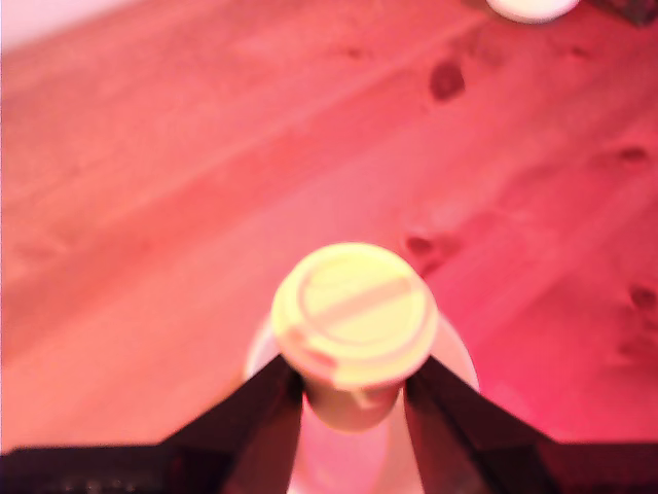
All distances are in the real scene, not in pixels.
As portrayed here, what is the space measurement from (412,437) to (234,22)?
1.150ft

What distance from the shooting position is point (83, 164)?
0.301m

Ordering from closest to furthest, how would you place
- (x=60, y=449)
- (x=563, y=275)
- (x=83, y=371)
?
(x=60, y=449), (x=83, y=371), (x=563, y=275)

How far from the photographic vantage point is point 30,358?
24.4 centimetres

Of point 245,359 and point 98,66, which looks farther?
point 98,66

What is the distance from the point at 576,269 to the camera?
0.274 meters

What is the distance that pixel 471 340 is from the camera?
9.96 inches

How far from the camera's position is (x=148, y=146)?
309 millimetres

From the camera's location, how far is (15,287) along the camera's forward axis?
0.857 feet

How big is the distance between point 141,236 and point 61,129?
0.106 meters

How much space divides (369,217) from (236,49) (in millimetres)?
174

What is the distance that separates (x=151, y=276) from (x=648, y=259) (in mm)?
290

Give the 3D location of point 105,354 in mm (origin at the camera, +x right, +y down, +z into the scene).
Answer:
(-116, 56, 245)

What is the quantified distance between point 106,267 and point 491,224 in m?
0.229

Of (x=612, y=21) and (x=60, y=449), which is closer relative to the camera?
(x=60, y=449)

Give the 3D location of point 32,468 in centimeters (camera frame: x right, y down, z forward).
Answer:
(-3.6, 2.7, 5.7)

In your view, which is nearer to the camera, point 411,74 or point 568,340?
point 568,340

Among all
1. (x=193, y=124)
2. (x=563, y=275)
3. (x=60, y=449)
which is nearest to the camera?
(x=60, y=449)

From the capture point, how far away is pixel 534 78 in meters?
0.345

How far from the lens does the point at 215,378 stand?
241 mm

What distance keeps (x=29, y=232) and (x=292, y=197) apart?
156 mm

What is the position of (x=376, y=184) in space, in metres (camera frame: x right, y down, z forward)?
(0.031, -0.040, 0.299)

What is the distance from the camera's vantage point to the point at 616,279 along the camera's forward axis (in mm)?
271
